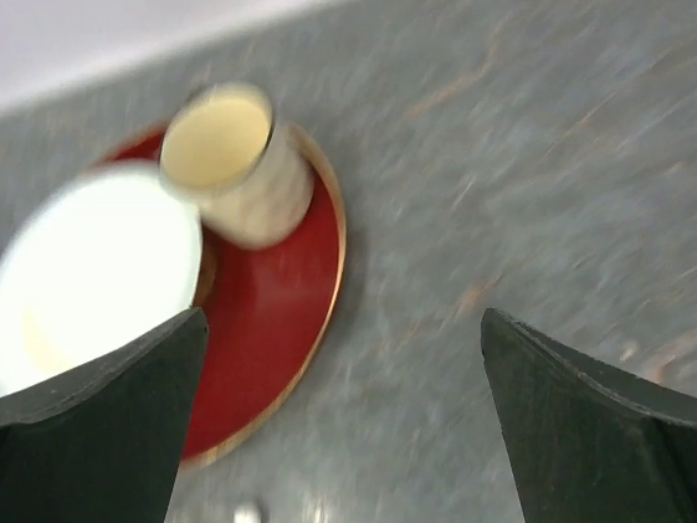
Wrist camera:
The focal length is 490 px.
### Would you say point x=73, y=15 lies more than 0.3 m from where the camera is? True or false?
true

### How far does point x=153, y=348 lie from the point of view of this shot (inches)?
4.4 in

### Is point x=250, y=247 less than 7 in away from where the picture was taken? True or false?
false

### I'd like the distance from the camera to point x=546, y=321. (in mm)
303 mm

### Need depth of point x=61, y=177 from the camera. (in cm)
50.4 cm

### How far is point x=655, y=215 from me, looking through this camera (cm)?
30.8 cm

